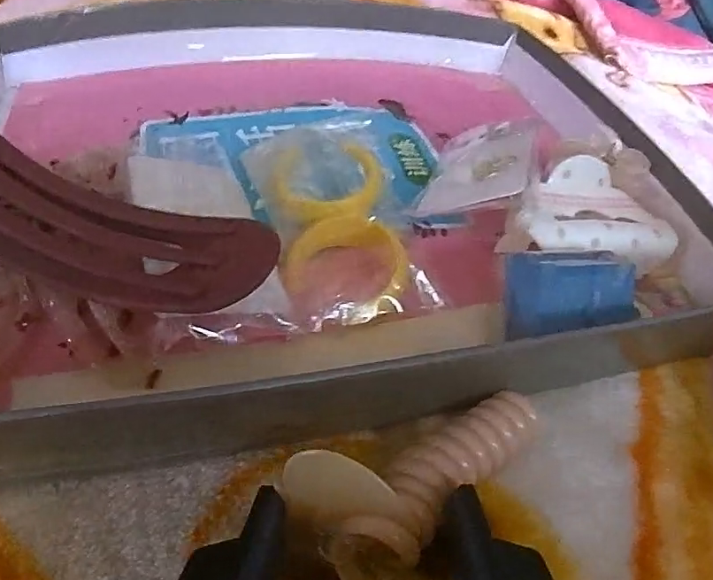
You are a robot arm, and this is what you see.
Give me the range from the camera to the point at column 418, row 85.
A: 296.8 cm
B: 136.1 cm
C: 28.6 cm
D: 62.4 cm
Answer: C
More than 40 cm between the camera and the point at column 453, row 344?
A: Yes
B: No
Answer: B
Checking: how far is the point at column 240, row 149 from the point at column 453, row 344?
A: 11.5 cm
B: 24.2 cm
Answer: A
